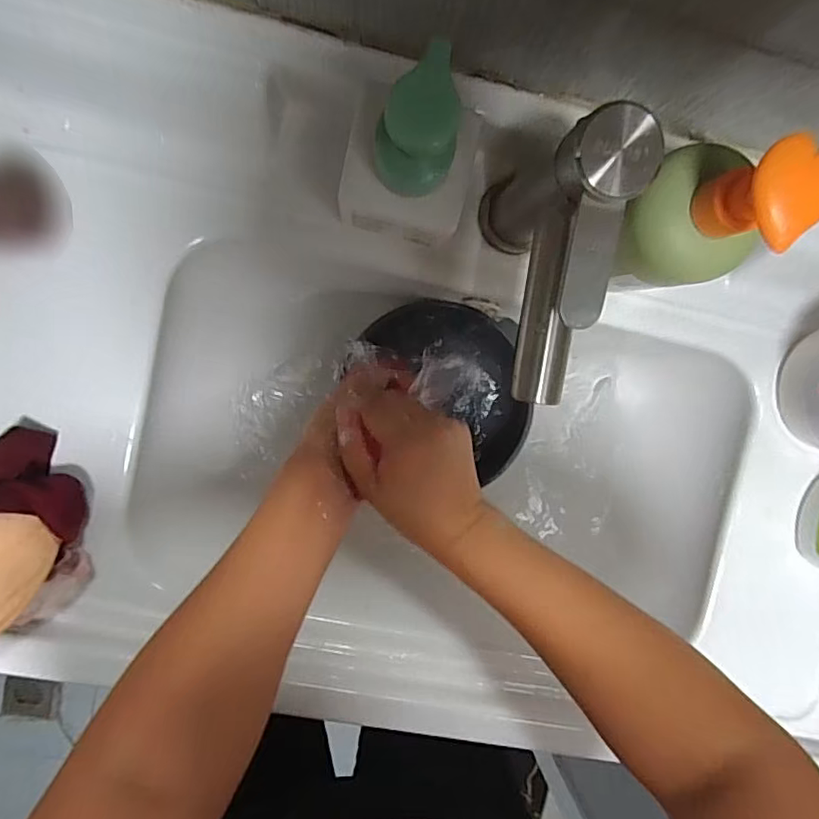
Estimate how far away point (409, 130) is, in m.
0.290
